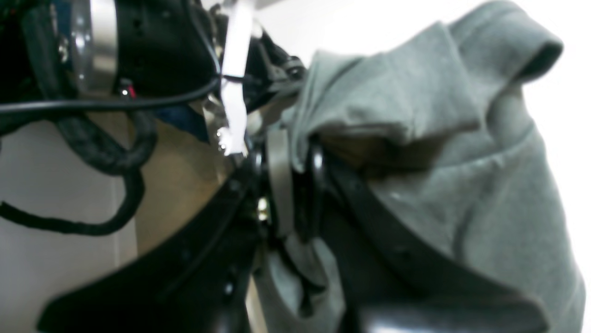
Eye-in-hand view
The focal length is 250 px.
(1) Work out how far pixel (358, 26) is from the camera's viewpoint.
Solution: Close to 0.229 m.
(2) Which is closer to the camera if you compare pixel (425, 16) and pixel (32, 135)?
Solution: Pixel (425, 16), I think.
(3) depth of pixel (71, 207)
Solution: 1.121 m from the camera.
